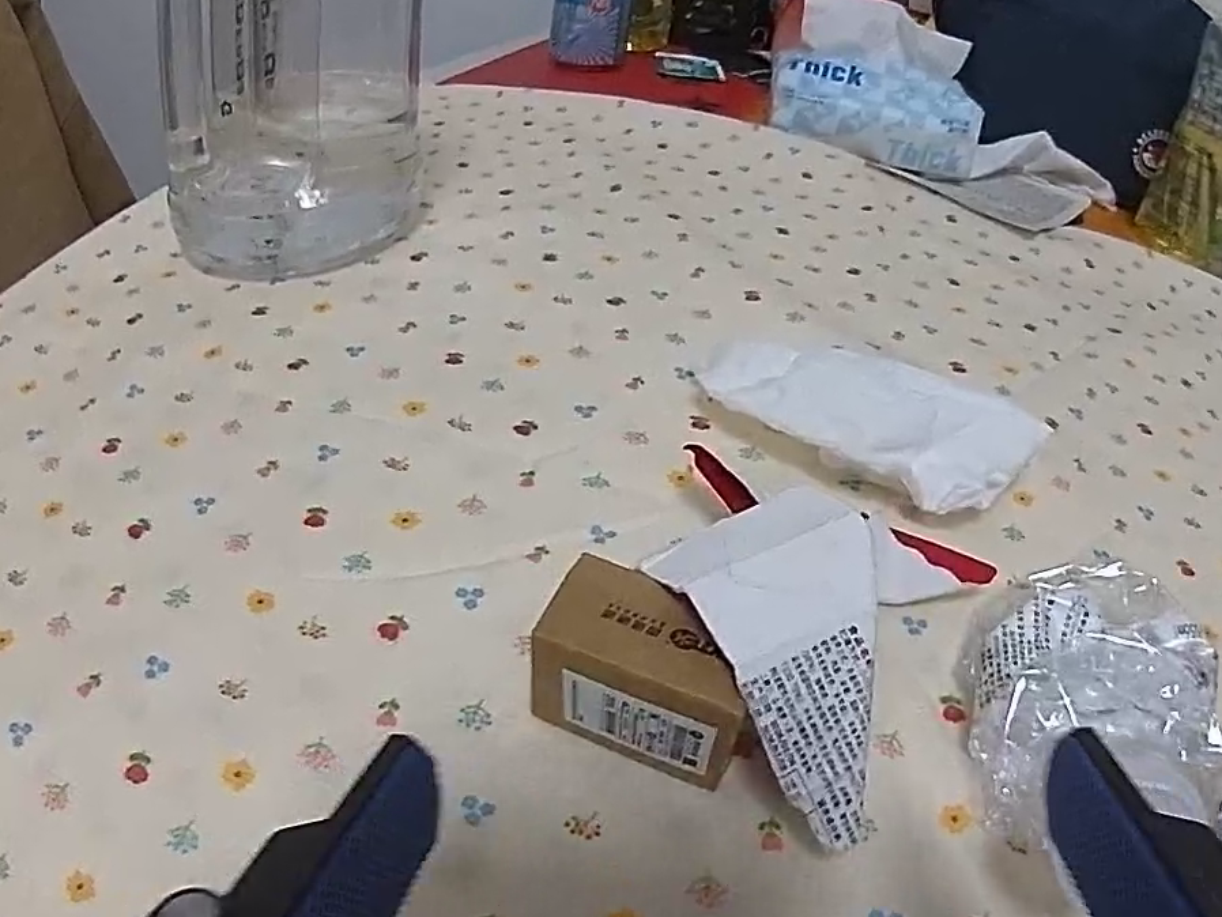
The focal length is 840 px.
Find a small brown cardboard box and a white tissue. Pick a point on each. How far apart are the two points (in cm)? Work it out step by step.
Small brown cardboard box: at (628, 665), depth ~ 16.0 cm
White tissue: at (923, 433), depth ~ 25.2 cm
Gap across the image ~ 9.5 cm
Depth gap = 25.2 - 16.0 = 9.2 cm
Distance = sqrt(gap across the image**2 + depth gap**2) = sqrt(9.5**2 + 9.2**2) = 13.2 cm
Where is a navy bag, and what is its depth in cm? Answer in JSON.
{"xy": [1081, 52], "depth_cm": 52.5}
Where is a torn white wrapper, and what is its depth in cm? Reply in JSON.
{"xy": [779, 580], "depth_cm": 17.3}
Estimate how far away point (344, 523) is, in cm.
21.2
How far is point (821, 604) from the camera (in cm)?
17.1
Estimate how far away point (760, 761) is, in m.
0.184
